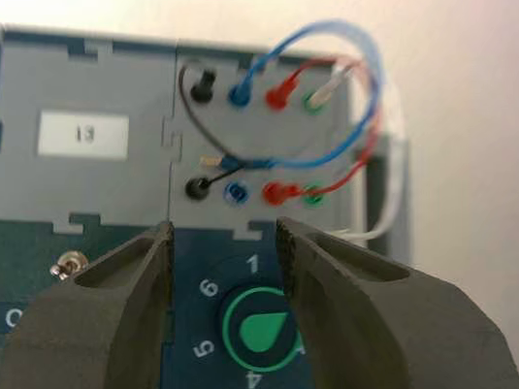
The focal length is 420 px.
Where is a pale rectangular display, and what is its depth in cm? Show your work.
Position in the image: (77, 135)
Endpoints: (38, 132), (127, 137)
Apparent size = √((127 − 38)² + (137 − 132)²) = 89 px
Real size ≈ 4.9 cm
Depth = focal length × real size / apparent size = 420 × 4.9 / 89 = 23.1 cm
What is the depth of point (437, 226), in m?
0.348
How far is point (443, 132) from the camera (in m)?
0.362
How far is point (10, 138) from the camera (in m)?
0.230
